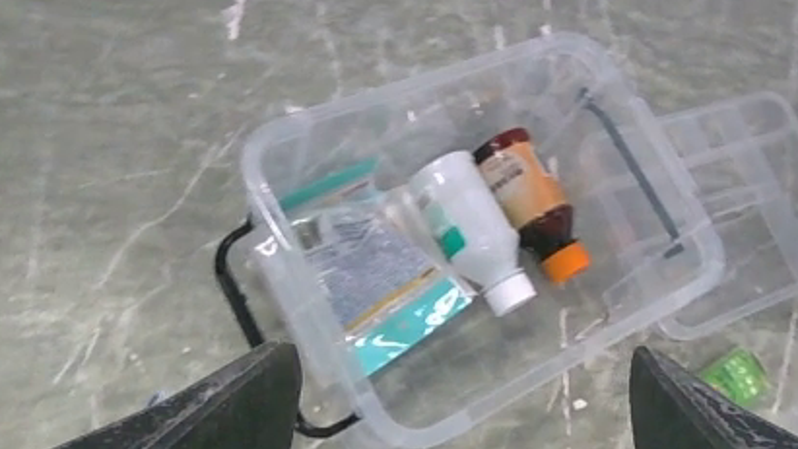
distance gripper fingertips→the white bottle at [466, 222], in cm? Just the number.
31

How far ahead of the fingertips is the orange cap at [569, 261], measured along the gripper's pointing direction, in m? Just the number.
0.23

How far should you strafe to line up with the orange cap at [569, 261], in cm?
4 to the right

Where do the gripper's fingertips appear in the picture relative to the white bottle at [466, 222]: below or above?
below

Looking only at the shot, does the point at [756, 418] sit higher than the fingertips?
no

